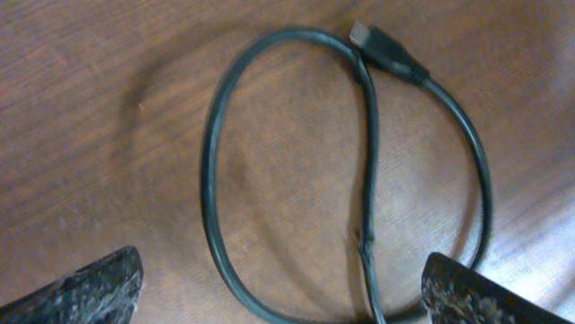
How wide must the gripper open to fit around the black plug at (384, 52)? 1.6 cm.
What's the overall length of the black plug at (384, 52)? 4.5 cm.
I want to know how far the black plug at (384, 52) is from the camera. 14.3 cm.
